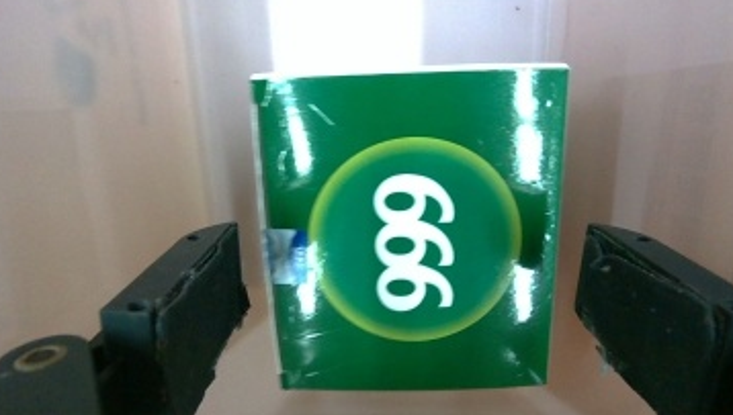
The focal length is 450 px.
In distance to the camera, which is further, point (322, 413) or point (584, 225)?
point (322, 413)

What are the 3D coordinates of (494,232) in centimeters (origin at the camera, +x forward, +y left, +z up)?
(11.6, -3.4, -0.6)

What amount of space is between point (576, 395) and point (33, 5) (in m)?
0.292

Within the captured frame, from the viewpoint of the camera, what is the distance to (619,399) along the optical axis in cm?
21.1

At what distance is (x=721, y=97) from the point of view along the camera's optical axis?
6.94 inches

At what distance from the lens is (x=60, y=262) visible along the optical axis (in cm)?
20.5

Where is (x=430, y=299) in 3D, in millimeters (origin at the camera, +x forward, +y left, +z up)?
(121, -18, -25)

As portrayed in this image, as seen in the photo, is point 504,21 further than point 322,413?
No

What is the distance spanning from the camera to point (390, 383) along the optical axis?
126mm

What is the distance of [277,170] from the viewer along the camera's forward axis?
115 millimetres

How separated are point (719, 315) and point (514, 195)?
2.19 inches

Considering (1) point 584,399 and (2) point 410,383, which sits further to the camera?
(1) point 584,399

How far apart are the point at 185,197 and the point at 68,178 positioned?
0.052 meters

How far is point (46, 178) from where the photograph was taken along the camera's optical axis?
0.196m

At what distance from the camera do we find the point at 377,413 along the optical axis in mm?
218

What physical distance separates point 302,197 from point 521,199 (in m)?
0.057

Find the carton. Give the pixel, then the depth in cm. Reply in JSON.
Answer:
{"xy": [408, 227], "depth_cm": 11.7}

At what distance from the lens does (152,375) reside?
6.6 centimetres
